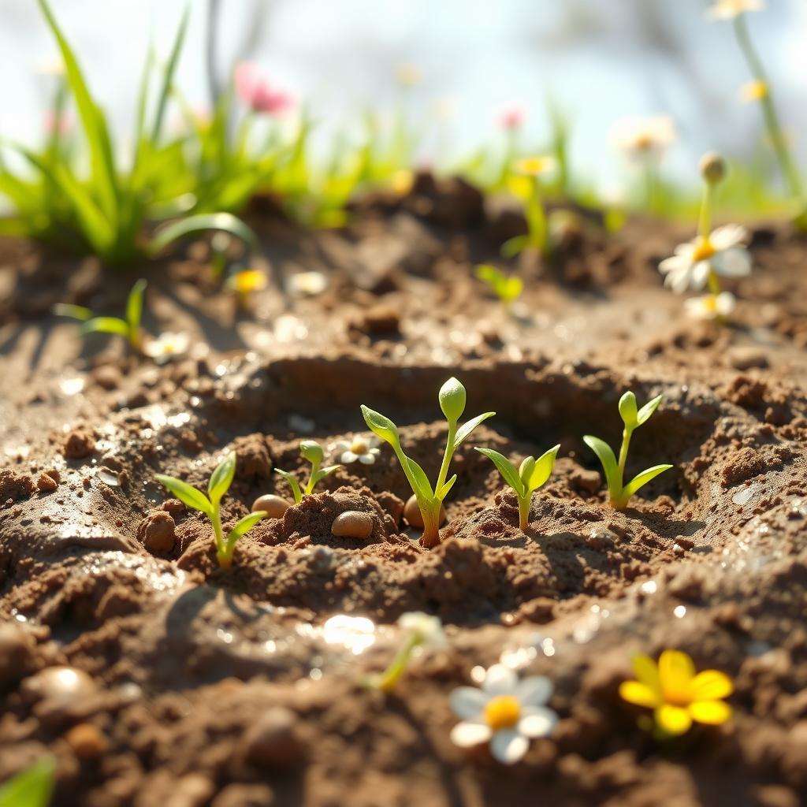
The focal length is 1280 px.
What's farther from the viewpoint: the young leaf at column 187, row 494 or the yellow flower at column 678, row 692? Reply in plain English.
The young leaf is more distant.
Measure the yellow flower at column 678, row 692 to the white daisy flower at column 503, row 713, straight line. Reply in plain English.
They're about 3.5 cm apart.
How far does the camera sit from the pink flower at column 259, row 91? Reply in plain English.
About 56.0 cm from the camera.
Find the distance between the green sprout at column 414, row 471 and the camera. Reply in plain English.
31.1 cm, roughly.
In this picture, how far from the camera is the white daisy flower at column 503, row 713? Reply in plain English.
25.0 cm from the camera.
